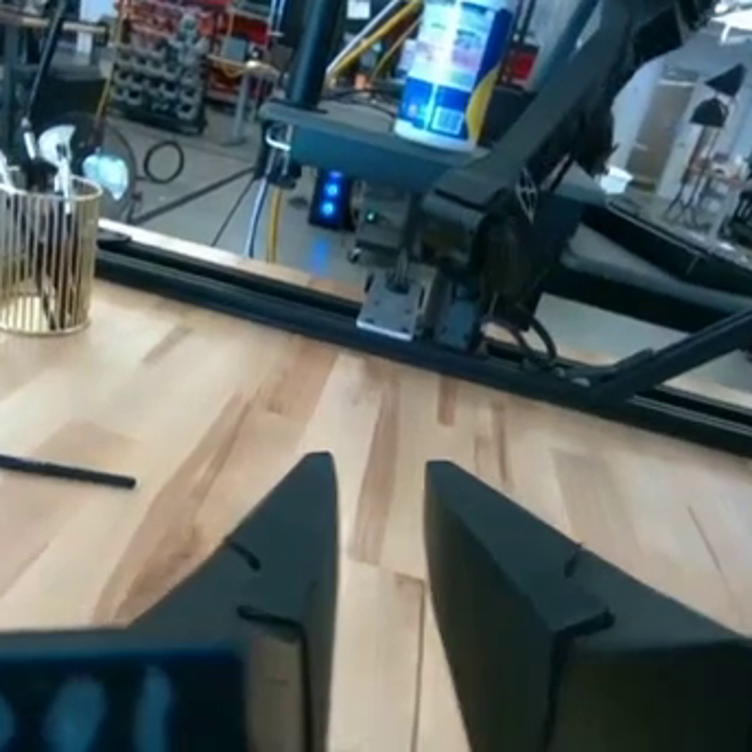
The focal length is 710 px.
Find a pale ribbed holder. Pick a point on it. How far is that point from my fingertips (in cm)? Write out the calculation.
Where the fingertips would meet: at (391, 489), depth ~ 11.0 cm
Pale ribbed holder: at (40, 226), depth ~ 48.7 cm
Forward = object depth - fingertip depth = 48.7 - 11.0 = 37.7 cm
Right of the fingertips ~ -20.7 cm
Down from the fingertips ~ -11.5 cm
Straight-line distance = sqrt(forward**2 + right**2 + down**2) = sqrt(37.7**2 + (-20.7)**2 + (-11.5)**2) = 44.5 cm
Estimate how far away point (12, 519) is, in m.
0.33
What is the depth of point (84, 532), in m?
0.33
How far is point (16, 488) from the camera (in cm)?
35.1
